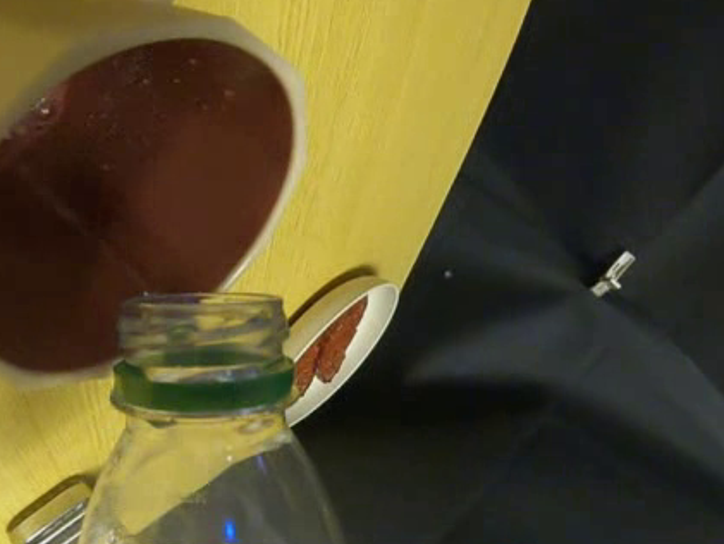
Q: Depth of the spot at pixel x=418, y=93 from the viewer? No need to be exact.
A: 16 in
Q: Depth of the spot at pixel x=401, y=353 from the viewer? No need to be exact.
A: 34 in
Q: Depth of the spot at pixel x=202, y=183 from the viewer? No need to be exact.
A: 5 in
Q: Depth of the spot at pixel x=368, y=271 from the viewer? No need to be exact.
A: 23 in
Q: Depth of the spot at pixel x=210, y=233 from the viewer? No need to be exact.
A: 5 in
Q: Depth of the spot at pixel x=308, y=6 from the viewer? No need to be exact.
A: 10 in
